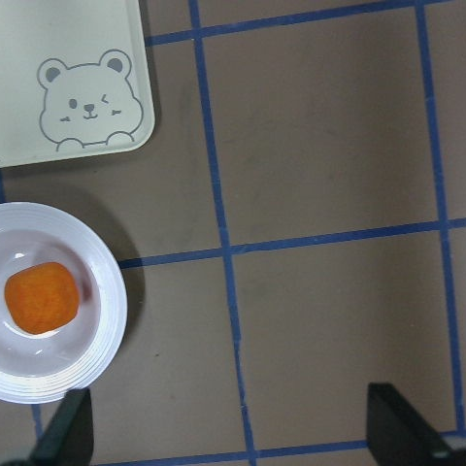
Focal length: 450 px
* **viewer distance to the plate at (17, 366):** 50.3 cm
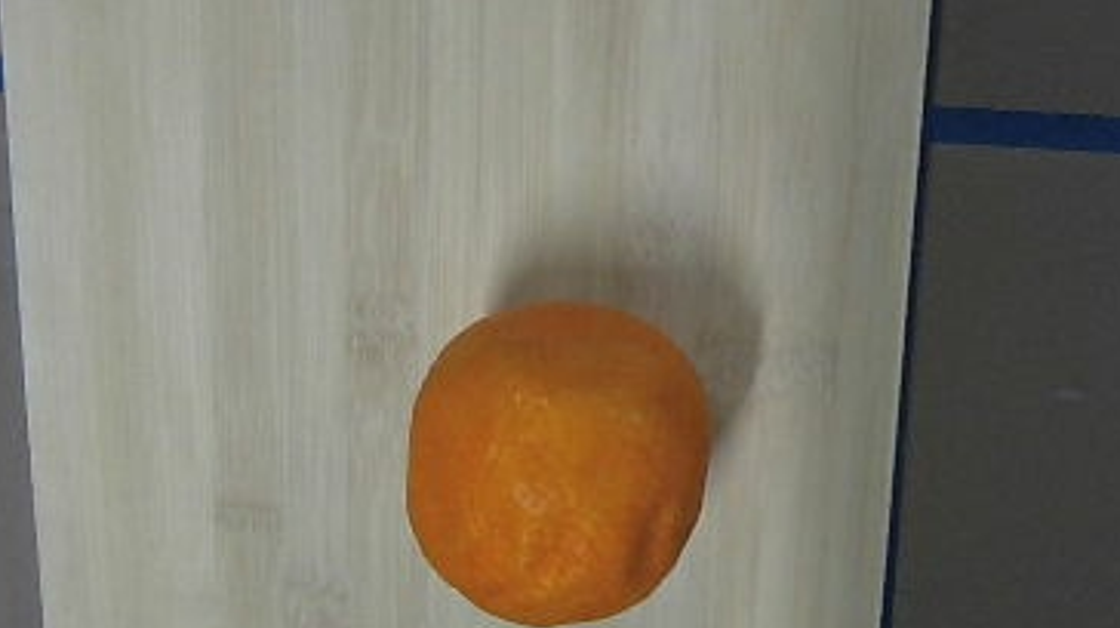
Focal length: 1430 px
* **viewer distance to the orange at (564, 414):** 32.0 cm
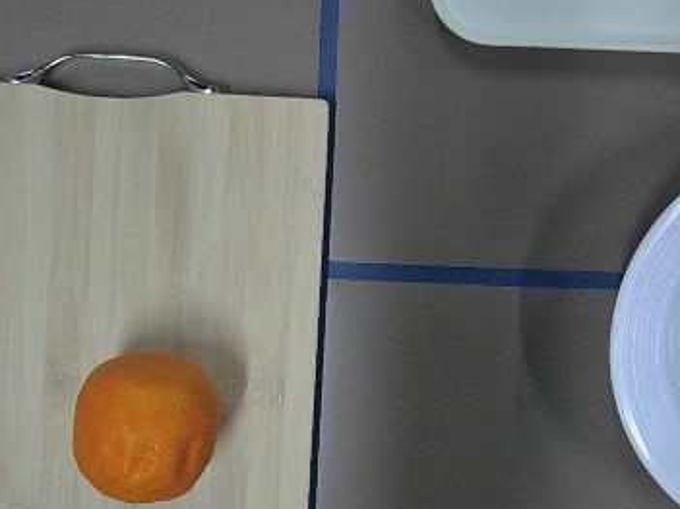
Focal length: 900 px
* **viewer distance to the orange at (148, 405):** 43.3 cm
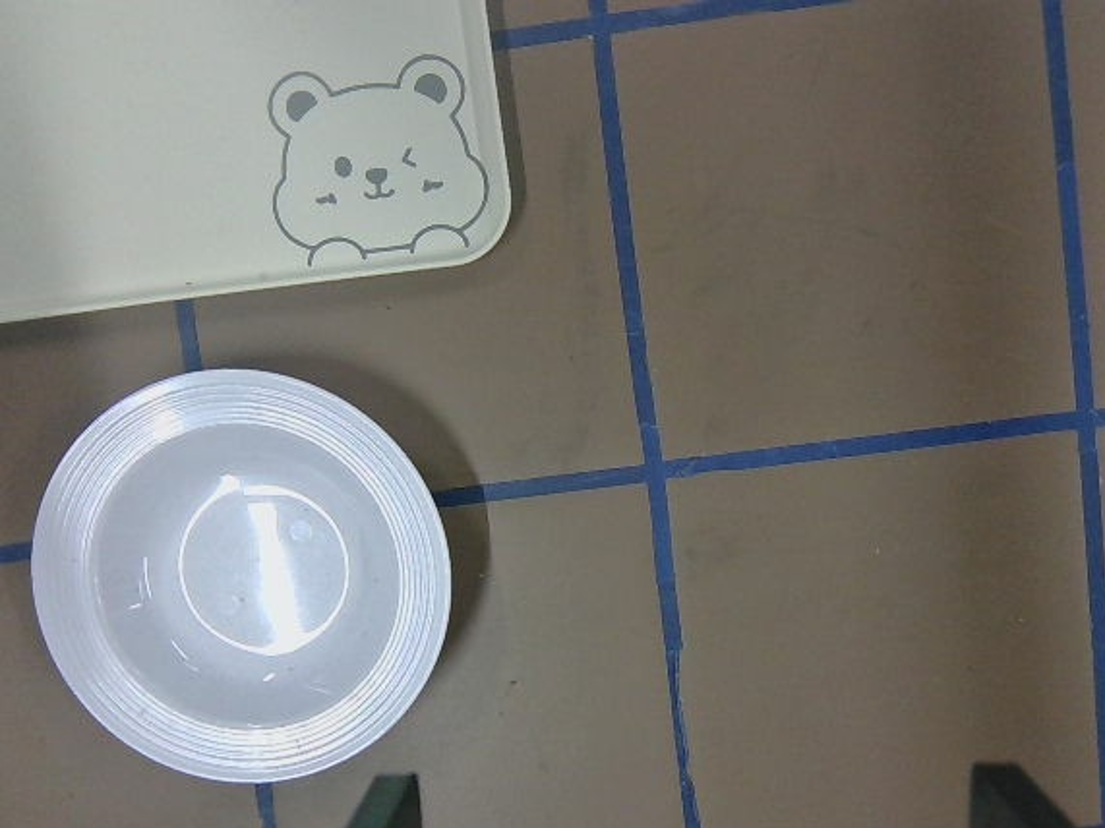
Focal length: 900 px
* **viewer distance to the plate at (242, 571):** 49.8 cm
